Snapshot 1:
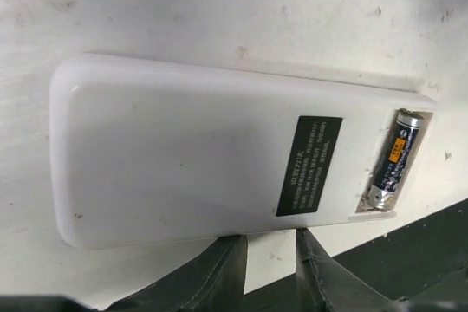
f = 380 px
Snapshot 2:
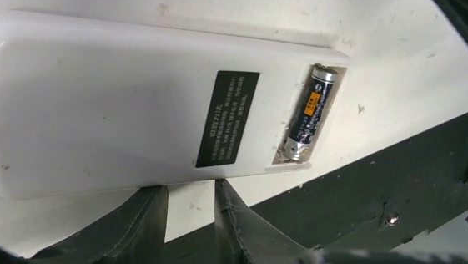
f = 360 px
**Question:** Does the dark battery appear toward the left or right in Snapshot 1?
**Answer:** right

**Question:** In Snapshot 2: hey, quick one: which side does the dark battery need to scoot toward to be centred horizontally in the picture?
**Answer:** left

